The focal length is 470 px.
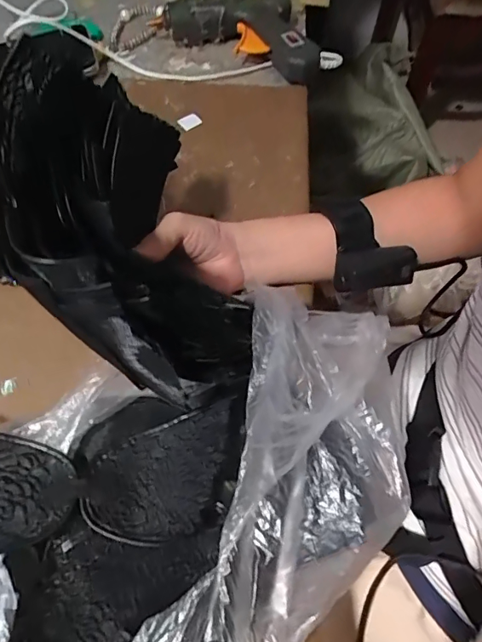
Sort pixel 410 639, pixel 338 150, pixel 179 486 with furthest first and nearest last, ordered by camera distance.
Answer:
pixel 338 150 > pixel 410 639 > pixel 179 486

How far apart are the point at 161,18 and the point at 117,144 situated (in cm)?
39.4

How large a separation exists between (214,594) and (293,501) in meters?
0.071

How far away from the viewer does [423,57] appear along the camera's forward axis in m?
1.152

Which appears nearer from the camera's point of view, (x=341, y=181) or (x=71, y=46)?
(x=71, y=46)

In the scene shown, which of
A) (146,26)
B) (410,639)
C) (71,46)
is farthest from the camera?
(146,26)

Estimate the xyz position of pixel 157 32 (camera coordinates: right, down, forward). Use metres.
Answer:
(-0.106, -0.368, 0.603)

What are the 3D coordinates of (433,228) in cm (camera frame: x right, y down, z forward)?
(17.0, -8.2, 42.6)

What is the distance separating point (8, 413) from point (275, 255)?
263 millimetres

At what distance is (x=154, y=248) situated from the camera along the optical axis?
0.339 m

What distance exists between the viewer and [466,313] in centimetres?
39.1

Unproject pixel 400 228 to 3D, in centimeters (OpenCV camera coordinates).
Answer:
(14.4, -8.4, 43.2)

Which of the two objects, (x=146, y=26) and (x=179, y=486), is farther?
(x=146, y=26)

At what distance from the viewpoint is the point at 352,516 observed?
0.284 m

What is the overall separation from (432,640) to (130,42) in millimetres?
718

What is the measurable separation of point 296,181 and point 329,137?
68.5 centimetres

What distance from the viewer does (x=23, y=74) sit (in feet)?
0.846

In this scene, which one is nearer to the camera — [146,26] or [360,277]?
[360,277]

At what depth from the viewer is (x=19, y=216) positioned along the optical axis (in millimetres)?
264

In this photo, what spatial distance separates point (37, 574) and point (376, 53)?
1.334 meters

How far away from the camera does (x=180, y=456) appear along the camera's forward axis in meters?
0.330

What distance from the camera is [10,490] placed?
30.8 cm

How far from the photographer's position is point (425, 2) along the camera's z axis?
1.222 meters
